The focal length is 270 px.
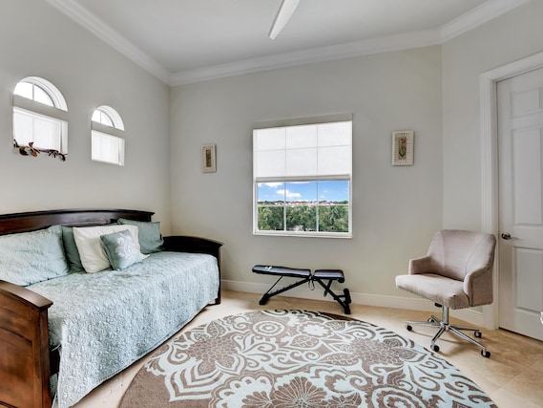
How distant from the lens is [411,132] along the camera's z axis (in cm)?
286

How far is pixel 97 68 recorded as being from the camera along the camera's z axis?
2.83 m

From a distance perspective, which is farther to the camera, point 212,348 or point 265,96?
point 265,96

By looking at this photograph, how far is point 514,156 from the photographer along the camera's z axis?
7.68 feet

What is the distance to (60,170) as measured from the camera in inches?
98.2

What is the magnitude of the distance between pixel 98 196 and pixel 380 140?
3100mm

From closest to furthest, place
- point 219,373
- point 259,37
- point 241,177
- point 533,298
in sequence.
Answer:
point 219,373, point 533,298, point 259,37, point 241,177

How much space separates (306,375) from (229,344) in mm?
697

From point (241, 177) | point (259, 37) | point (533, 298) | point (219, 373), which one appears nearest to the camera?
point (219, 373)

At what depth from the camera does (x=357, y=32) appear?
285 centimetres

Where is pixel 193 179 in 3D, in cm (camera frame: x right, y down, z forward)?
(-108, -34, 375)

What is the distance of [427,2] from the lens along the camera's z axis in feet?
7.94

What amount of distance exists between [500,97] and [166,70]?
3859 mm

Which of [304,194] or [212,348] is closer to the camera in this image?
[212,348]

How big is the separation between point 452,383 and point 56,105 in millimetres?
3861

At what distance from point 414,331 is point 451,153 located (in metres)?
1.80

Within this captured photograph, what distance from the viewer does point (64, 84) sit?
2524mm

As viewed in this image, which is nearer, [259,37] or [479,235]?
[479,235]

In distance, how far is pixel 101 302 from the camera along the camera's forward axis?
1.69m

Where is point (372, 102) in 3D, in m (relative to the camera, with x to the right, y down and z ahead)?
(1.14, -1.14, 3.01)

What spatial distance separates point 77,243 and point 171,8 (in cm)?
229

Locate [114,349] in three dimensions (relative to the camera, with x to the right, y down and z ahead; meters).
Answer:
(-1.00, 0.93, 1.73)

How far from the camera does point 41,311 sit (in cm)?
132
